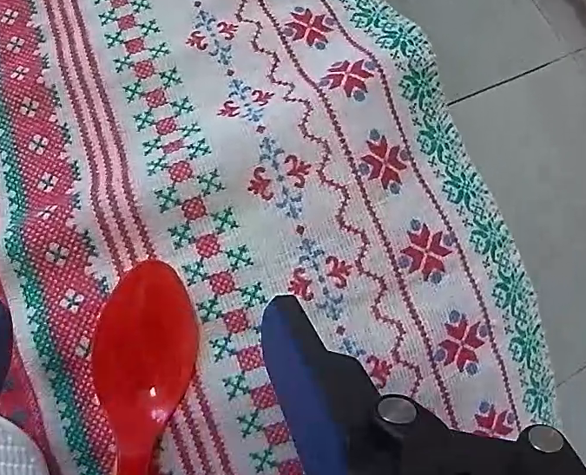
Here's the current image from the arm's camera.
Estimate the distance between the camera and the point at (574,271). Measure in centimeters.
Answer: approx. 49.5 cm
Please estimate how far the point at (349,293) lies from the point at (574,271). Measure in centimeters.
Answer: approx. 44.3 cm
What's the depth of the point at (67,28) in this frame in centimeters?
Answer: approx. 16.7 cm
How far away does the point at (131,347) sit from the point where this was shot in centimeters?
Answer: approx. 14.0 cm
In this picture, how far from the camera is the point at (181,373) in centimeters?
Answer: approx. 14.0 cm
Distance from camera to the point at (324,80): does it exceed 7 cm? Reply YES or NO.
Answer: YES
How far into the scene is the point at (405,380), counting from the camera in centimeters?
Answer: approx. 14.4 cm
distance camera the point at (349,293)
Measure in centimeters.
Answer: approx. 15.0 cm
